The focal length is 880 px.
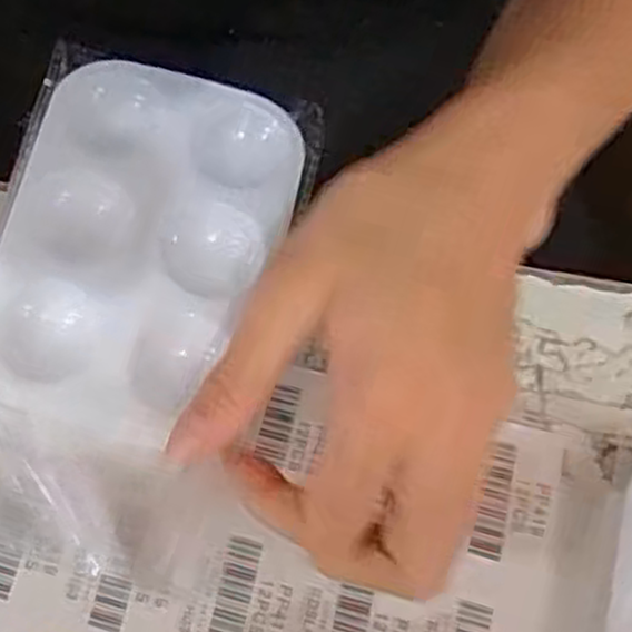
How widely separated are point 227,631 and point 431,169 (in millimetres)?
162

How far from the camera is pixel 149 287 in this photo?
268 millimetres

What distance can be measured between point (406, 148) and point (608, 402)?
149 mm

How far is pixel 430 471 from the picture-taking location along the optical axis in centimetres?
24.0

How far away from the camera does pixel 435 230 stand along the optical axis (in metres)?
0.242

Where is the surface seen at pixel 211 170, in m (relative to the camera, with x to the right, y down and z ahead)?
(-0.035, -0.047, 0.292)

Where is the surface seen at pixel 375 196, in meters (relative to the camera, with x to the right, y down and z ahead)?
(0.015, -0.032, 0.250)

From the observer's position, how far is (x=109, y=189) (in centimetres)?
27.7

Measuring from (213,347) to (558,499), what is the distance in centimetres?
14.4

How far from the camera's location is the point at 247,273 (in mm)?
278

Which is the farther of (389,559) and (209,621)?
(209,621)

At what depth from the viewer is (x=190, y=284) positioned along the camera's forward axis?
0.893ft

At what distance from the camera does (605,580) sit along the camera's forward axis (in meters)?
0.315

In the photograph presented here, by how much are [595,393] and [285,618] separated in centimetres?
14.7

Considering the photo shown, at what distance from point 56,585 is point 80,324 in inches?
3.77

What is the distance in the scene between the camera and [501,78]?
26.8 cm

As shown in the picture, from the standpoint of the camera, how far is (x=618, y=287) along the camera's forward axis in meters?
0.375

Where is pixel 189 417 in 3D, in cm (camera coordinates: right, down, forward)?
(-3.6, 2.9, 24.4)

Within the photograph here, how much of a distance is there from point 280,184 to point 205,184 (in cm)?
2.5
